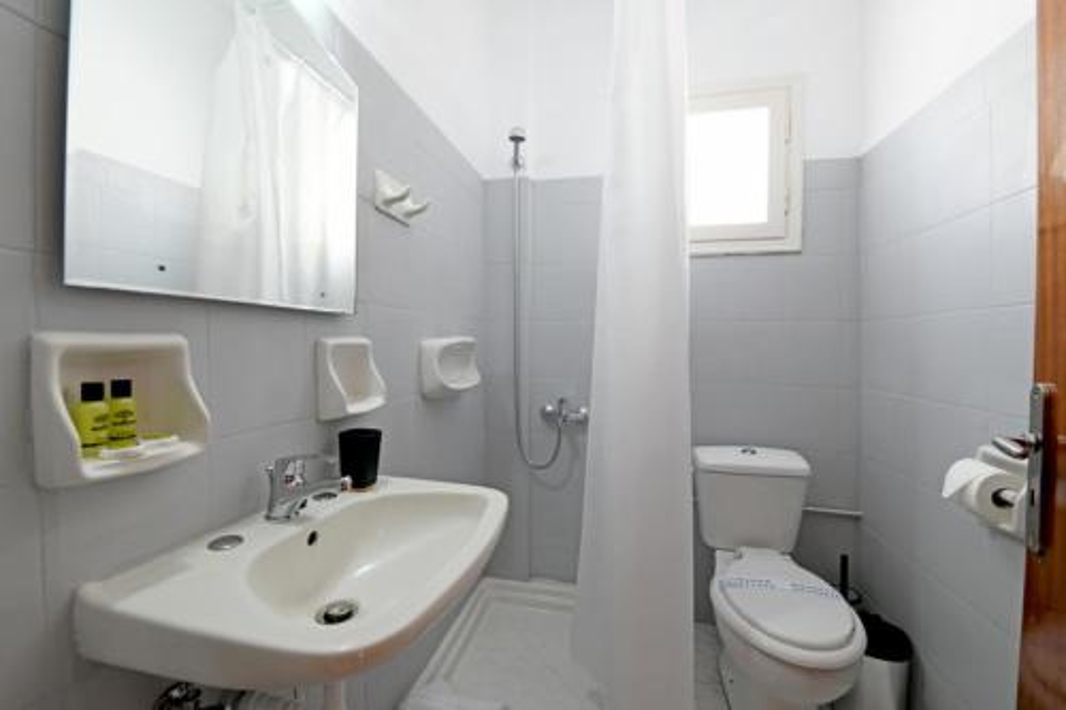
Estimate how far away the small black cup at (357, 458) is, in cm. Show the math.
Edges: (360, 427), (359, 489)
True size ≈ 13.0 cm
Size in the image = sqrt((360 - 359)^2 + (489 - 427)^2) = 62 px
Focal length ≈ 440 px
Distance from the camera = focal length * true size / size in the image = 440 * 13.0 / 62 = 92.3 cm
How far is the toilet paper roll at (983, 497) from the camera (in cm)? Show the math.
Edges: (943, 478), (1024, 511)
True size ≈ 17.6 cm
Size in the image = sqrt((1024 - 943)^2 + (511 - 478)^2) = 87 px
Distance from the camera = focal length * true size / size in the image = 440 * 17.6 / 87 = 89.0 cm
